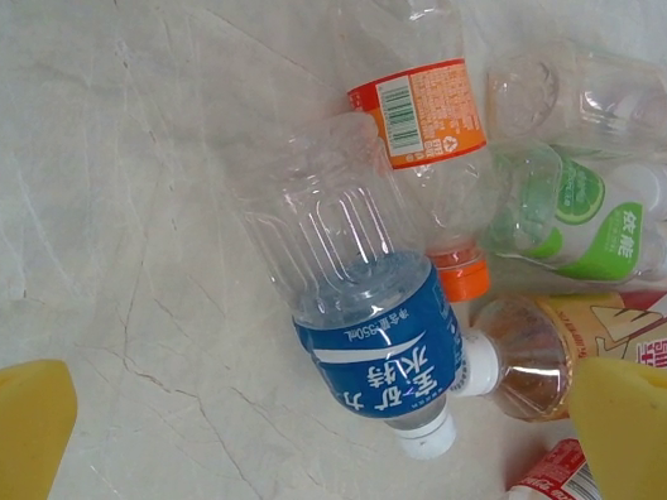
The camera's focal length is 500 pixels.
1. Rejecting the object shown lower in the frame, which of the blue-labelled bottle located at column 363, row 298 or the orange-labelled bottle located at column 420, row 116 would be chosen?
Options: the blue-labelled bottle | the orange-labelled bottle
the orange-labelled bottle
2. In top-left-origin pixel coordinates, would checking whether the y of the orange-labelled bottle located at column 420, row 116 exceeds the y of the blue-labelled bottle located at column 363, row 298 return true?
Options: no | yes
no
